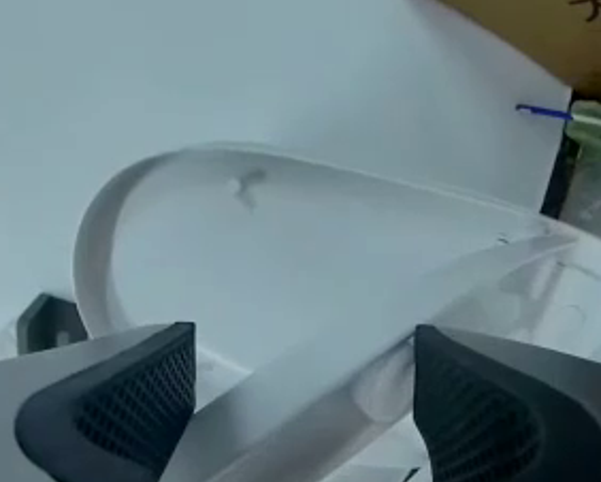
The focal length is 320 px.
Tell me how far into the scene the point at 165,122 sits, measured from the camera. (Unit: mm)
Seen from the camera, the point at 165,122 lies at a depth of 437 mm.
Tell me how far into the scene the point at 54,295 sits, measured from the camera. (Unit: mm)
Seen from the camera, the point at 54,295 lies at a depth of 503 mm.
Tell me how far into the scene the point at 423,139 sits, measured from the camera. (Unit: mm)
Seen from the camera, the point at 423,139 lies at a depth of 540 mm.
